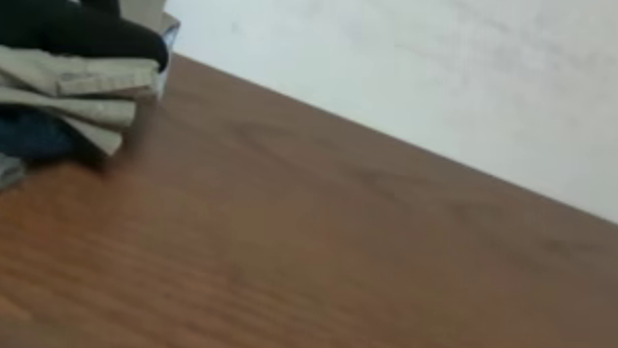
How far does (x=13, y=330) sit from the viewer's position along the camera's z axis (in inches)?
11.43

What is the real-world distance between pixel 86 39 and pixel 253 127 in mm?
216

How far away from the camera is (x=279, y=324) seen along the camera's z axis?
36.9 centimetres

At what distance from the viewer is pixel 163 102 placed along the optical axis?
51.6cm

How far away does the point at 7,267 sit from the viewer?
317mm

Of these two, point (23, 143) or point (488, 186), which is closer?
point (23, 143)

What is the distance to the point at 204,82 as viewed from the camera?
57.6 cm

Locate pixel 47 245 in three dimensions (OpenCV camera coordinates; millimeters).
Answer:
(-136, 37, 341)

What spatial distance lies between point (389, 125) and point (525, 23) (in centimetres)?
15.6

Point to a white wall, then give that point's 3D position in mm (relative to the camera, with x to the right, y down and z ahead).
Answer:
[562,3], at (228, -154, 600)

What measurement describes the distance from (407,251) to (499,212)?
0.546ft

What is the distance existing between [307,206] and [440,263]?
109 mm

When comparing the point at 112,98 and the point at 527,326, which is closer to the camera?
the point at 112,98

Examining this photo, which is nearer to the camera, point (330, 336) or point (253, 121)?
point (330, 336)

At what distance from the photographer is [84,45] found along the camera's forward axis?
0.346m

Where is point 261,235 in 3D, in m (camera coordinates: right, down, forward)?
(-0.031, 0.040, 0.428)

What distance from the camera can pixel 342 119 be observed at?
0.641 m

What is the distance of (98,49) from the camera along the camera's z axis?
350 millimetres
